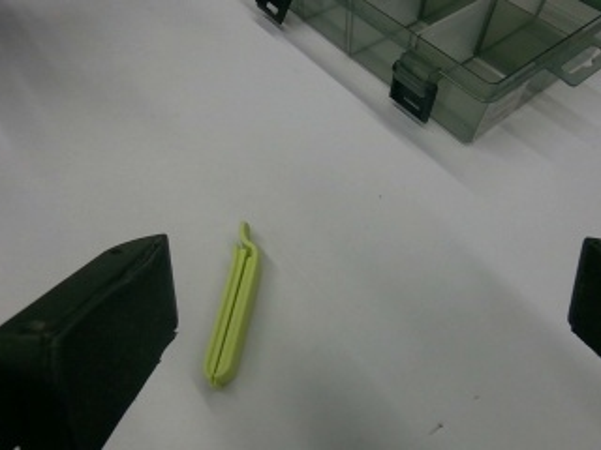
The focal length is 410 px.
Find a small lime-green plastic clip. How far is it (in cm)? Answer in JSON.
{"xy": [228, 334], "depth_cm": 15.6}
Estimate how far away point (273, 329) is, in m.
0.164
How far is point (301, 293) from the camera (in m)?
0.172
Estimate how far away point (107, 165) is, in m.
0.205
